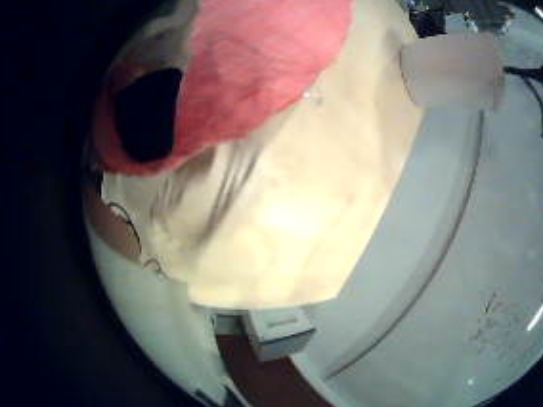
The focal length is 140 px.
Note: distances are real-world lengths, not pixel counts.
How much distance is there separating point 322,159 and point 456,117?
0.92m

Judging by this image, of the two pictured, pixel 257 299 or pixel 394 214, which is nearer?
pixel 257 299

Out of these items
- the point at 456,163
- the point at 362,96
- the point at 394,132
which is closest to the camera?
the point at 362,96

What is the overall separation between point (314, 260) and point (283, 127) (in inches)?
8.69

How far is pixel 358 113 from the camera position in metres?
0.16

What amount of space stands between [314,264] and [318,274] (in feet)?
0.11

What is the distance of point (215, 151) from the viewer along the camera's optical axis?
0.15 metres

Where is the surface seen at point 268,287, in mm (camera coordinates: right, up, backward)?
(-15, -142, -242)

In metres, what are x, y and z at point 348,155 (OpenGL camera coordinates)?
(0.110, 0.071, -0.183)

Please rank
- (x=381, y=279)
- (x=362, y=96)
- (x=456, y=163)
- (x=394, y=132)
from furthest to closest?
(x=381, y=279) > (x=456, y=163) > (x=394, y=132) > (x=362, y=96)

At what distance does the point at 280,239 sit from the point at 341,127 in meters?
0.18

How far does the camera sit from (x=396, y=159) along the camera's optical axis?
0.689 feet

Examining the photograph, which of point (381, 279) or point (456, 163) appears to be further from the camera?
point (381, 279)

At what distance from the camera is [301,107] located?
146 mm

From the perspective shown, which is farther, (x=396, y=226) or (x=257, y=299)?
(x=396, y=226)

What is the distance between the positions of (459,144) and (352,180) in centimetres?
75.7

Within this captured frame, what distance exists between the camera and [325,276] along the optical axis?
0.28 meters

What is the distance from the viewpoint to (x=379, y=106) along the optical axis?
0.511 ft

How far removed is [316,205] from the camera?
0.20 meters

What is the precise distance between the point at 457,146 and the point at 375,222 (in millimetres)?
690

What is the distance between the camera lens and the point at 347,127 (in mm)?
164

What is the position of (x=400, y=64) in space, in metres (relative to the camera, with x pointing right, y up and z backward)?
(0.219, 0.286, -0.117)

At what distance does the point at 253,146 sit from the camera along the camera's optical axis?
0.15 m
